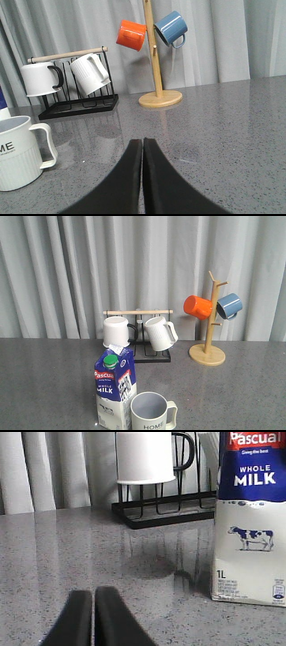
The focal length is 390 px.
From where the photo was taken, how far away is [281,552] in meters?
0.383

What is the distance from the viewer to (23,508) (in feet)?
2.476

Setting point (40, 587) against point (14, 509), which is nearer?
point (40, 587)

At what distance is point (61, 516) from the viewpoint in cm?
72.0

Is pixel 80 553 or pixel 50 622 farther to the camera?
pixel 80 553

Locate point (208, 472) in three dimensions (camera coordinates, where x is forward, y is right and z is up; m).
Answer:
(0.772, 0.127, 0.130)

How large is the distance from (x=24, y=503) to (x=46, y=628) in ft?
1.446

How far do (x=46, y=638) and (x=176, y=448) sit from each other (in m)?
0.610

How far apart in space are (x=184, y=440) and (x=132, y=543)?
0.197 m

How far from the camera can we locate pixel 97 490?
2.647 ft

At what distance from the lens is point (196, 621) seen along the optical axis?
37.9 cm

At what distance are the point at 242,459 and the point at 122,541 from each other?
0.883 ft

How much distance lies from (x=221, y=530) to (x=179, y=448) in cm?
31.3

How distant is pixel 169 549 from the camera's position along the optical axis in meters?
0.552

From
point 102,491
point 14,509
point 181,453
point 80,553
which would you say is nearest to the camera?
point 80,553

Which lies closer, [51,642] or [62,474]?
[51,642]

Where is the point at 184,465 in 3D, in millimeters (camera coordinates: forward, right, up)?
(633, 67, 119)

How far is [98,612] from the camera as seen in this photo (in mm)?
100

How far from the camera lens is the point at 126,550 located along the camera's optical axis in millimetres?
552

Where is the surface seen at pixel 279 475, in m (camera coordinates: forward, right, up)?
(0.361, 0.121, 0.058)

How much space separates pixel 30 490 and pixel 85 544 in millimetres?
251

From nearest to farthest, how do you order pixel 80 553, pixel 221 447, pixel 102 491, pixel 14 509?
1. pixel 221 447
2. pixel 80 553
3. pixel 14 509
4. pixel 102 491

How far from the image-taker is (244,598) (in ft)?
1.335
